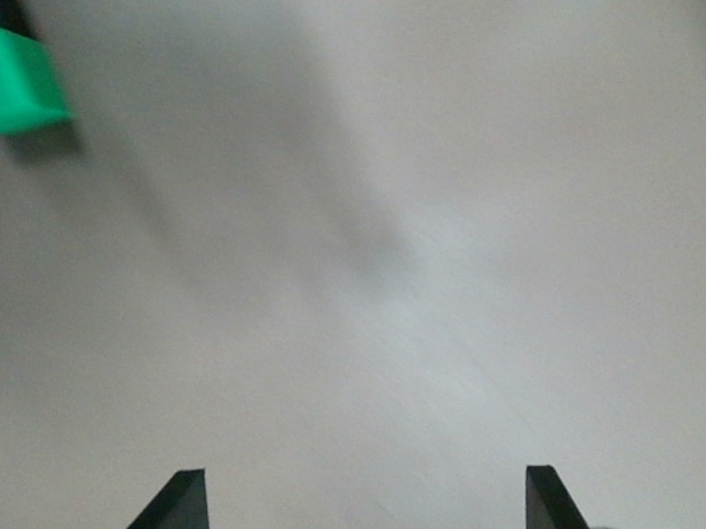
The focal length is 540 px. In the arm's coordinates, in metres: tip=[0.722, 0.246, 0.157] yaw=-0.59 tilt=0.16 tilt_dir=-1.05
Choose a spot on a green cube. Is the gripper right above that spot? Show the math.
Green cube: pixel (4, 91)
Going straight down, the gripper lands at: (343, 332)
Gap right in the image: about -0.146 m
Gap up in the image: about 0.128 m
Image right, in the arm's axes = (cos(yaw), sin(yaw)) = (cos(-0.59), sin(-0.59)) = (0.831, -0.556)
Image up, in the arm's axes = (-sin(yaw), cos(yaw)) = (0.556, 0.831)
Move = gap right * image right + gap up * image up = -0.146 * (0.831, -0.556) + 0.128 * (0.556, 0.831) = (-0.050, 0.188) m
New position = tip + move = (0.722, 0.246) + (-0.050, 0.188) = (0.672, 0.434) m
Length of the move = sqrt((-0.050)^2 + 0.188^2) = 0.195 m
Lined up (within 0.02 m)? 0.195 >= 0.02, so no
